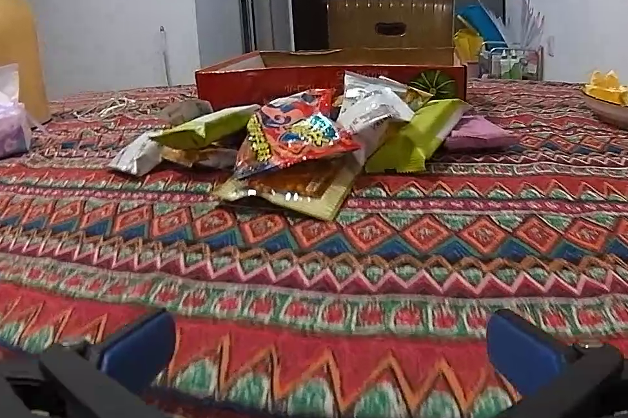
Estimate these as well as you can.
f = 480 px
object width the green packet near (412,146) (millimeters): 34
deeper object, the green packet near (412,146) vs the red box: red box
